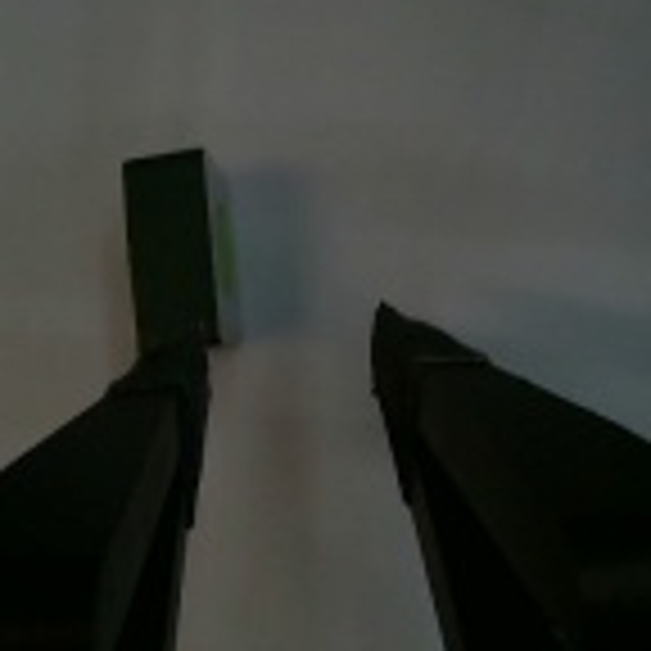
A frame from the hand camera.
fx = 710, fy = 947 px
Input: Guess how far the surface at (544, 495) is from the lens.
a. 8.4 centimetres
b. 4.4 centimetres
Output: a
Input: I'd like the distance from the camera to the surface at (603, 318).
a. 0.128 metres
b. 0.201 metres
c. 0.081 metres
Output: b
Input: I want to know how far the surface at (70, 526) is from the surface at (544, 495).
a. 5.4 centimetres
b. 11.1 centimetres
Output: a
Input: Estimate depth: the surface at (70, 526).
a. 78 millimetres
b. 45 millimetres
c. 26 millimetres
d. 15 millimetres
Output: a
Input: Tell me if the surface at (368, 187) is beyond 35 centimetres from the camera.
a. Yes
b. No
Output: b
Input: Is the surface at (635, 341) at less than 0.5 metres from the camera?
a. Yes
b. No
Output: a
